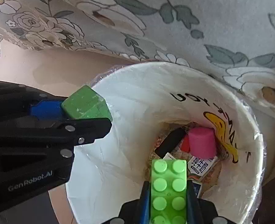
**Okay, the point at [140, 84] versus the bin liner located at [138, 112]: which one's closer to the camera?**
In this photo, of the point at [140, 84] and the bin liner located at [138, 112], the one closer to the camera is the point at [140, 84].

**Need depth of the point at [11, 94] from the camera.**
The z-distance from the camera to the point at [11, 94] is 13.2 cm.

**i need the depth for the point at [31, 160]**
The point at [31, 160] sits 8.8 cm from the camera.

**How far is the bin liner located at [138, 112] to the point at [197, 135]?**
Straight-line distance, the bin liner located at [138, 112] to the point at [197, 135]: 14.0 cm.

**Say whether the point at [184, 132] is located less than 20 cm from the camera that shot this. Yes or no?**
No

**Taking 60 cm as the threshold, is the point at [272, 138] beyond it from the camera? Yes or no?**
No

